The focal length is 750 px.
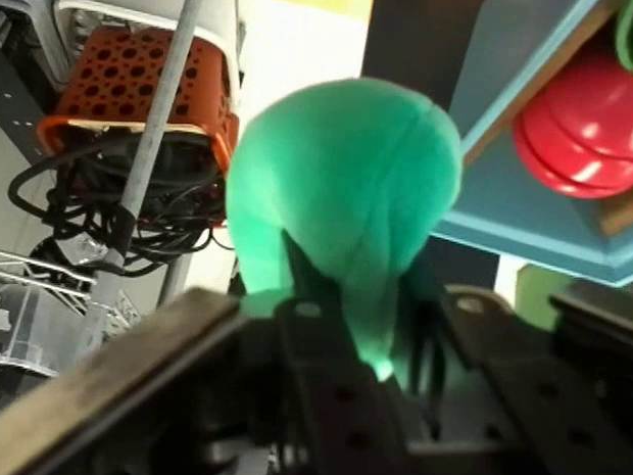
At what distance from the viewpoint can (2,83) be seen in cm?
110.6

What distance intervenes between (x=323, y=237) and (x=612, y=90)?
0.517 feet

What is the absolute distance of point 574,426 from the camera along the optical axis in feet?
0.326

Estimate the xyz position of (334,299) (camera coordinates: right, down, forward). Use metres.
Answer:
(0.003, 0.011, 0.140)

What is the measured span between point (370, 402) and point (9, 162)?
57.49 inches

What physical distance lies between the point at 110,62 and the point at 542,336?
3.226 feet

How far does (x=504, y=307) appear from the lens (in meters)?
0.136

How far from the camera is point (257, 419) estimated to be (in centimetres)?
12.3

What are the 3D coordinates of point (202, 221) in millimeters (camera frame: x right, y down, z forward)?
(-164, -23, 1061)

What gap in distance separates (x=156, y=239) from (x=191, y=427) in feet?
3.168

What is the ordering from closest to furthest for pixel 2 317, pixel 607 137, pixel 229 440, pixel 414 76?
pixel 229 440, pixel 607 137, pixel 414 76, pixel 2 317

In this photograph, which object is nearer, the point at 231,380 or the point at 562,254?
the point at 231,380

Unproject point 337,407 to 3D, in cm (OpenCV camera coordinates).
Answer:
(0.3, 2.2, 10.0)

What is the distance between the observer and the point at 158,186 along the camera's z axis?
987 millimetres

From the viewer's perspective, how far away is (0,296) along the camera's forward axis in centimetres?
91.0

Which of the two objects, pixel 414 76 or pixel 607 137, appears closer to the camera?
pixel 607 137

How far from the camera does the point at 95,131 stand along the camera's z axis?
3.208ft

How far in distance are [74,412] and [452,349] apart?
6.7cm

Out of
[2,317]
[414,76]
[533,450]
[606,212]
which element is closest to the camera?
[533,450]

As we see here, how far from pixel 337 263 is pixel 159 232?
36.97 inches

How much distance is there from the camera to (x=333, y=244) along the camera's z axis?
0.149 meters

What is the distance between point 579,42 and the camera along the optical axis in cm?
22.4

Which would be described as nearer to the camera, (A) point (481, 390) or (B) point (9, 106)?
(A) point (481, 390)
